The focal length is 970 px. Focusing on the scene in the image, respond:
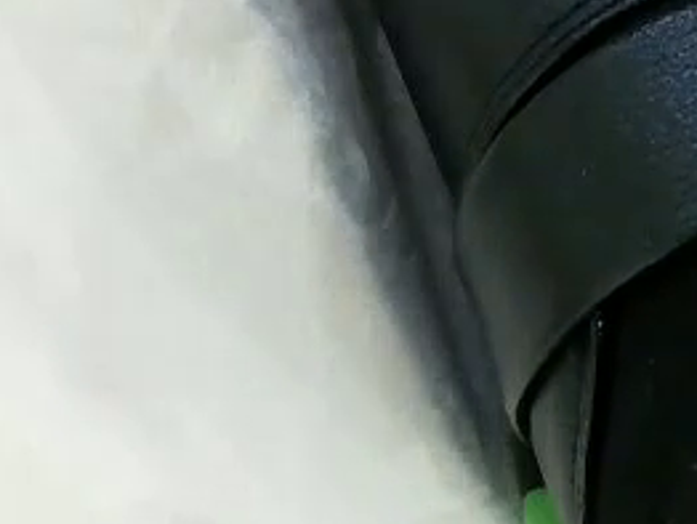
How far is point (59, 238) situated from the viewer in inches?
6.78

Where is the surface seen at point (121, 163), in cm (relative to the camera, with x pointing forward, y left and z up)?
(15.8, 3.8, 1.6)

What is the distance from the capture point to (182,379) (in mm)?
173

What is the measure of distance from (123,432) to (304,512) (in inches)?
1.59

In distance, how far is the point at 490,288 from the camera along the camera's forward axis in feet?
0.355

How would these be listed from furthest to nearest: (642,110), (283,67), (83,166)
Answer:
(83,166)
(283,67)
(642,110)

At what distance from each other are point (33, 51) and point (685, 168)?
0.114 meters

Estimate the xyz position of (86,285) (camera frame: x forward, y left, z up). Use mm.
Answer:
(174, 48, -4)

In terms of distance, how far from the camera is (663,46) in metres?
0.090

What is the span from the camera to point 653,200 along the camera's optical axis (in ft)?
0.286

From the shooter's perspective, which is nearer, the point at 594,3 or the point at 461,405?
the point at 594,3

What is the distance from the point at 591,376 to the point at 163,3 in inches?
3.40

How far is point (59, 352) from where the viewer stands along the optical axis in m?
0.184

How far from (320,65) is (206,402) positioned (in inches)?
2.69

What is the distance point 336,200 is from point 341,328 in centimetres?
2.2

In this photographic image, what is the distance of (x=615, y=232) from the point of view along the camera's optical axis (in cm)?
8.9

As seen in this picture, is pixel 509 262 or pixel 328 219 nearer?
pixel 509 262

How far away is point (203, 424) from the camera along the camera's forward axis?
0.175 meters

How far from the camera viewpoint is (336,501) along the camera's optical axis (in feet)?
0.553

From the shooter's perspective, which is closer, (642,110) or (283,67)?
(642,110)

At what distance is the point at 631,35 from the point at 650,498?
4.6 centimetres

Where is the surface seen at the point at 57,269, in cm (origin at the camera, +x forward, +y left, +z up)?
(17.5, 5.5, -0.1)

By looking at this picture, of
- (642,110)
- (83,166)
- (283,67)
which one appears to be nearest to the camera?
(642,110)
